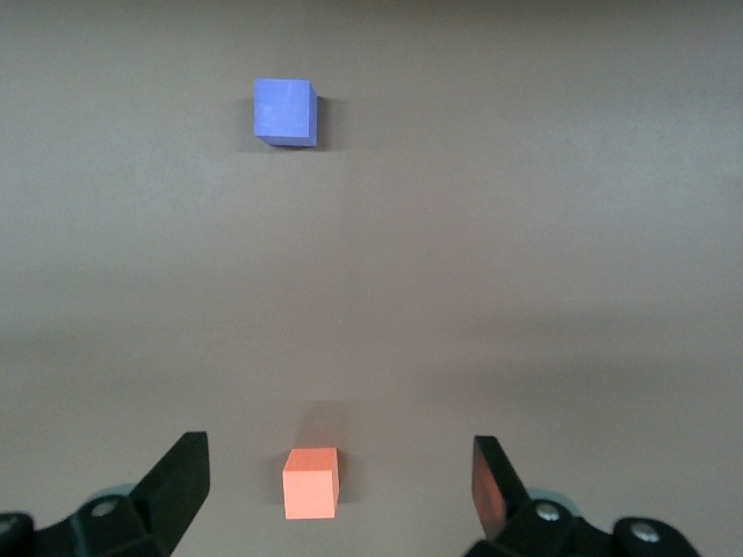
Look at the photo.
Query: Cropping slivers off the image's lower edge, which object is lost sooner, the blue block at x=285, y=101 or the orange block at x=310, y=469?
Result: the orange block
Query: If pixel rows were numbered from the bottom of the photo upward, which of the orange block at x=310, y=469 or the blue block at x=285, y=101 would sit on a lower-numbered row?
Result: the orange block
